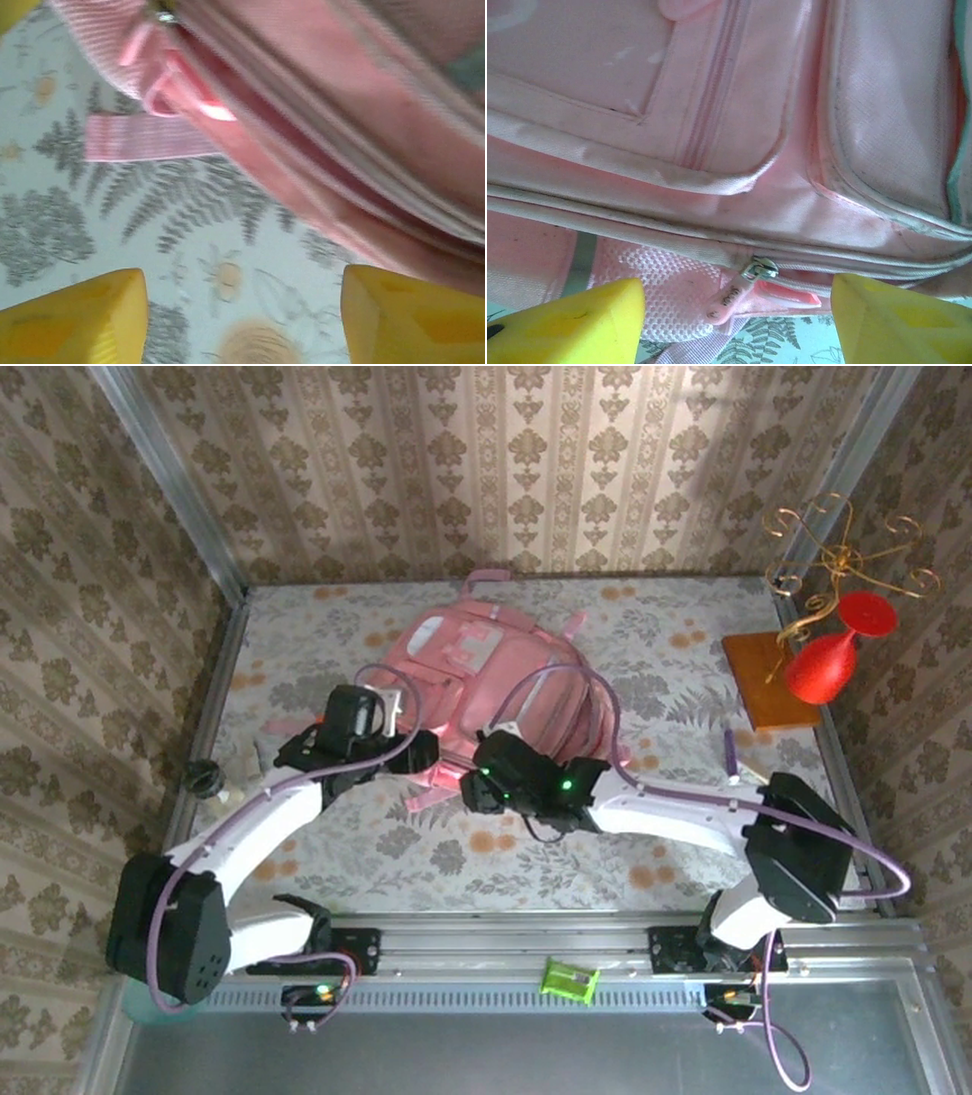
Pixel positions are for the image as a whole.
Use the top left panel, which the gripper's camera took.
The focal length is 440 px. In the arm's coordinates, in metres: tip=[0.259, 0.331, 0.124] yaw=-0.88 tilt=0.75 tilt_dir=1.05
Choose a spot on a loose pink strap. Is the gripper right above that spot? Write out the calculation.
Loose pink strap: at (146, 136)
Going straight down, the gripper lands at: (318, 262)
Gap right in the picture ~ -0.086 m
Gap up in the picture ~ 0.064 m
Picture right, in the arm's axes = (cos(yaw), sin(yaw)) = (cos(-0.88), sin(-0.88)) = (0.637, -0.771)
Picture up, in the arm's axes = (-sin(yaw), cos(yaw)) = (0.771, 0.637)
Move = gap right * picture right + gap up * picture up = -0.086 * (0.637, -0.771) + 0.064 * (0.771, 0.637) = (-0.005, 0.107) m
Target = tip + move = (0.259, 0.331) + (-0.005, 0.107) = (0.254, 0.438) m
Length of the move = sqrt((-0.005)**2 + 0.107**2) = 0.107 m
Lined up (within 0.02 m)? 0.107 >= 0.02, so no
